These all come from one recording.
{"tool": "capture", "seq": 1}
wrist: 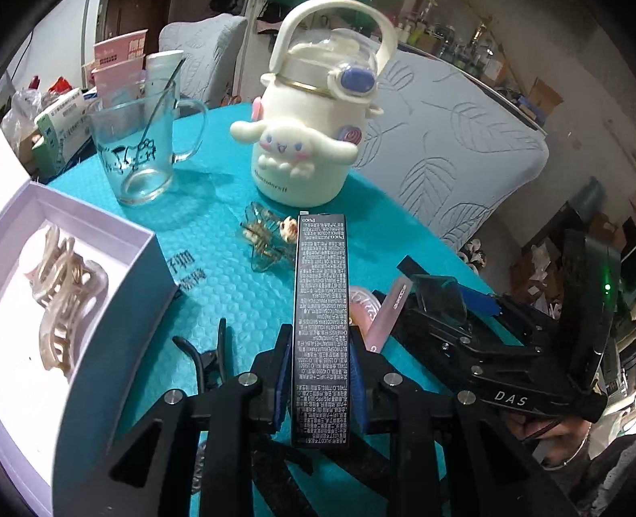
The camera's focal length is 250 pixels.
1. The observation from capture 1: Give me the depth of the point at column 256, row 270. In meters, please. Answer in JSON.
{"result_m": 0.188}
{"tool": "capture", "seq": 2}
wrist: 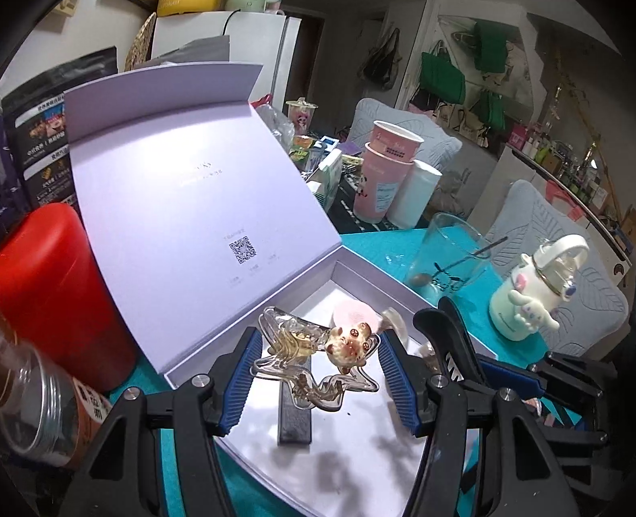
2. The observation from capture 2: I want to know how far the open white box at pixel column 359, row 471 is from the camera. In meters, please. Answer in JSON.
{"result_m": 0.150}
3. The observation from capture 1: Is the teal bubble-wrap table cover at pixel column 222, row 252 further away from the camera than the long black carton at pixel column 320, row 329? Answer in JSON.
{"result": true}
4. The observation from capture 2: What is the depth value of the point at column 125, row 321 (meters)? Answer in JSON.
{"result_m": 0.128}
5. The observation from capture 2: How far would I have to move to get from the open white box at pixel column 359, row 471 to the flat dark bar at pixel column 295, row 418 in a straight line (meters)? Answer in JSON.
{"result_m": 0.078}
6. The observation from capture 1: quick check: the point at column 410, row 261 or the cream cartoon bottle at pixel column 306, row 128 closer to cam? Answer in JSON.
{"result": "cream cartoon bottle at pixel column 306, row 128"}
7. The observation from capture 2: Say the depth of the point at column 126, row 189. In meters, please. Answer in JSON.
{"result_m": 0.150}
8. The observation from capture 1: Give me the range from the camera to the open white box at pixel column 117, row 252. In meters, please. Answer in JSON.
{"result_m": 0.146}
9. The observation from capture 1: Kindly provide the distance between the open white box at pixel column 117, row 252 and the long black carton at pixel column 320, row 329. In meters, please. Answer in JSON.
{"result_m": 0.166}
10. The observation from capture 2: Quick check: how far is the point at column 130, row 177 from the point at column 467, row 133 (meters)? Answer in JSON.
{"result_m": 2.597}
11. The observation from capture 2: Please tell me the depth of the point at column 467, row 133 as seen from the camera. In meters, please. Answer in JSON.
{"result_m": 1.847}
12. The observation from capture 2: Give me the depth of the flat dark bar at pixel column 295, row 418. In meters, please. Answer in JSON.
{"result_m": 0.164}
